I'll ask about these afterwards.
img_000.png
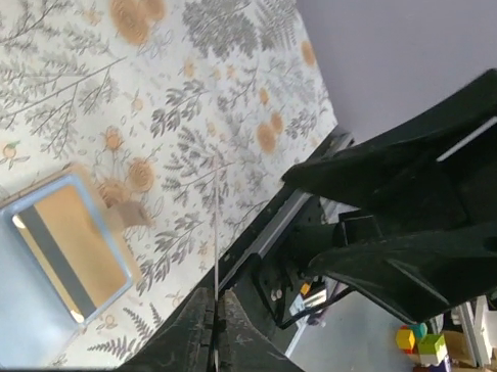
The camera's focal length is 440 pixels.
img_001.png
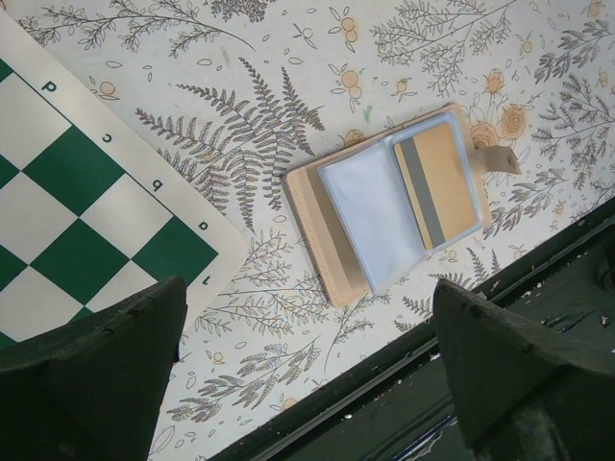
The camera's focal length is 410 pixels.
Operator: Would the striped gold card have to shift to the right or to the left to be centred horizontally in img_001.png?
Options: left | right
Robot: left
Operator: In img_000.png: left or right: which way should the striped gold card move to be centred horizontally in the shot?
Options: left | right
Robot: right
